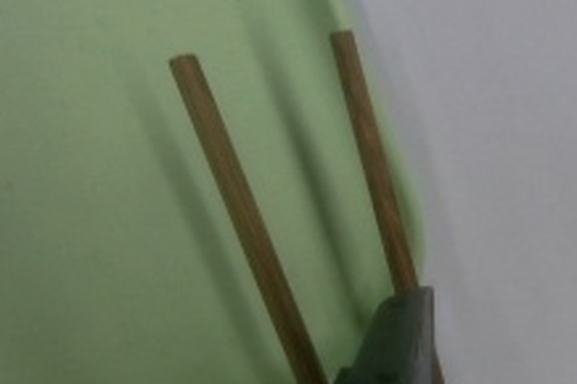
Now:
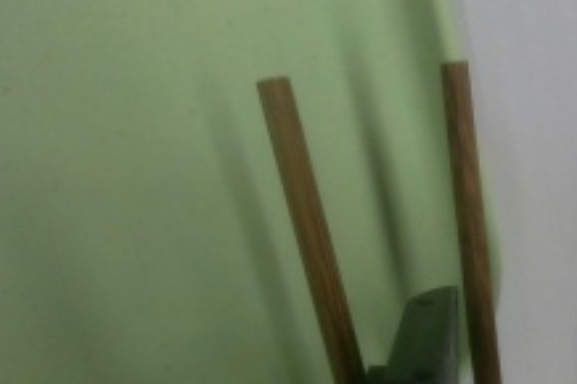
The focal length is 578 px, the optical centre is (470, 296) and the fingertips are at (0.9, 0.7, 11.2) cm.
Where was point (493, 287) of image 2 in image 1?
[416, 264]
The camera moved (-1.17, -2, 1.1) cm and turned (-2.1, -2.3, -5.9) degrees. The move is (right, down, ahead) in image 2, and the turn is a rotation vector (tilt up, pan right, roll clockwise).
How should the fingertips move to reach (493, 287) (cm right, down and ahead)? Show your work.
Same point in image 1: (416, 264)
Lens distortion: small
With the camera's turn undone = (416, 264) rotated by (2.1, 2.3, 5.9) degrees = (444, 239)
Parallax in x = 444 - 493 = -49 px
Pixels from centre = 444 - 470 = -26 px
Depth = (focal length * move right - pixels from centre * move ahead) / parallax = (578 * (-1.17) - (-26) * 1.1) / (-49) = (-676.26 - (-28.6)) / (-49) = -647.66 / (-49) = 13.2 cm
Right of the camera = (x - centre x) * depth / focal length = (493 - 470) * 13.2 / 578 = 0.5 cm
Down from the camera = (y - centre y) * depth / focal length = (287 - 296) * 13.2 / 578 = -0.2 cm
Offset = (right, down, depth) - fingertips = (0.5, -0.2, 13.2) - (0.9, 0.7, 11.2) = (-0.4, -0.9, 2.0) cm
Is that point where the fingertips would close? no
